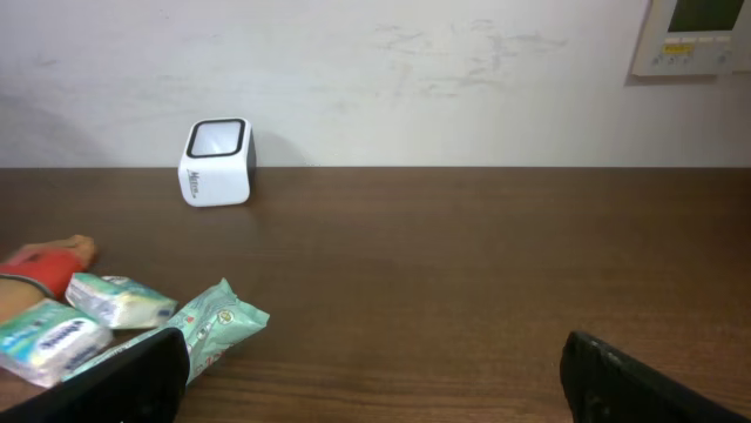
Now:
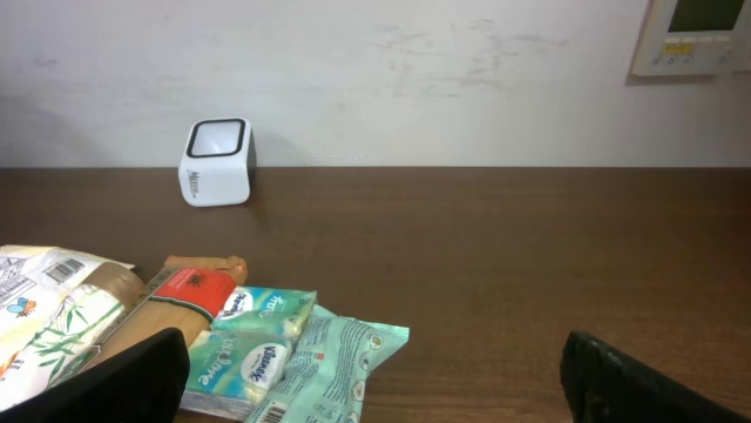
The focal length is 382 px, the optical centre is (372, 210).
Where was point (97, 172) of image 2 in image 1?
[97, 172]
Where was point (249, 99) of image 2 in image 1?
[248, 99]
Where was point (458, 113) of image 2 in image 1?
[458, 113]
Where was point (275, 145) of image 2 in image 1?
[275, 145]
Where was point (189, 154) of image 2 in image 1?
[189, 154]
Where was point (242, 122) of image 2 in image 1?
[242, 122]
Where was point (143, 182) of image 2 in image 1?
[143, 182]
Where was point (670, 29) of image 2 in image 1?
[670, 30]
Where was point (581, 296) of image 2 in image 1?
[581, 296]
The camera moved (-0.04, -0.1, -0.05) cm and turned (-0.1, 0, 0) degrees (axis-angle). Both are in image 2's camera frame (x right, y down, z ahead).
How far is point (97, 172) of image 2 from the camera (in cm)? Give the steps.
Same point in image 1: (97, 172)
Lens distortion: small
Corrected for the turn = (97, 172) rotated by (0.1, 0, 0) degrees = (97, 171)
Shift in y = 171 - 172 = -1 px, too small to triangulate
Estimated depth ~ 65.0 cm
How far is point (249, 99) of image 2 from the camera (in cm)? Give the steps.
Same point in image 1: (248, 99)
Lens distortion: small
Corrected for the turn = (248, 99) rotated by (0.1, 0, 0) degrees = (248, 98)
Shift in x = 248 - 249 = -1 px, too small to triangulate
Estimated depth ~ 59.3 cm
